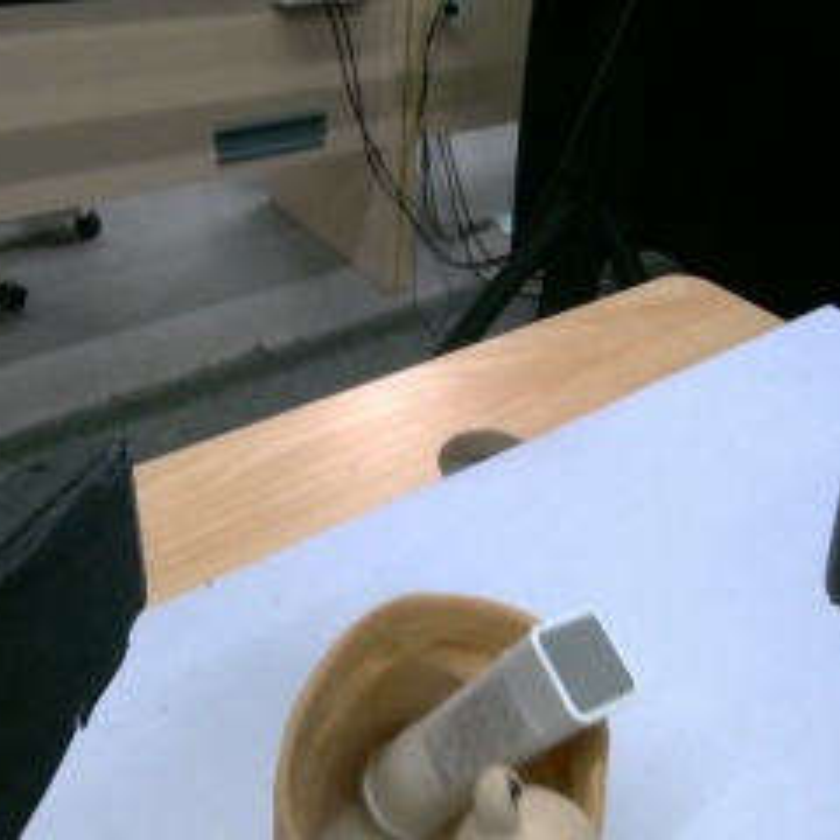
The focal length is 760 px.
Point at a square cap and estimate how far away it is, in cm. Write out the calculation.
Pixel: (523, 691)
Edge pixels: (463, 687), (515, 766)
Apparent span = sqrt((515 - 463)**2 + (766 - 687)**2) = 95 px
Actual span ~ 1.9 cm
Distance = focal length * actual span / apparent span = 760 * 1.9 / 95 = 15.2 cm
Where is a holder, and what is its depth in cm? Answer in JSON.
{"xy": [365, 698], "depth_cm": 18.3}
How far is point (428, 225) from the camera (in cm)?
166.8
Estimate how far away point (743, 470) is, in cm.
33.9
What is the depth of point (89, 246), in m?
1.820
